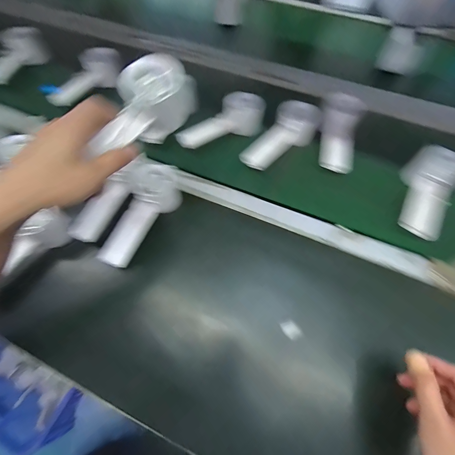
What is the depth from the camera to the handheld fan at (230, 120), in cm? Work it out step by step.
Edge pixels: (176, 134), (264, 114)
True span across the line of sight ≈ 17.7 cm
Span in the image = sqrt((264 - 176)^2 + (134 - 114)^2) = 90 px
Focal length ≈ 240 px
Depth = focal length * true span / span in the image = 240 * 17.7 / 90 = 47.2 cm
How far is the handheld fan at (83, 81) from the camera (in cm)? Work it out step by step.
Edge pixels: (46, 95), (121, 63)
True span across the line of sight ≈ 17.4 cm
Span in the image = sqrt((121 - 46)^2 + (95 - 63)^2) = 82 px
Depth = focal length * true span / span in the image = 240 * 17.4 / 82 = 50.9 cm
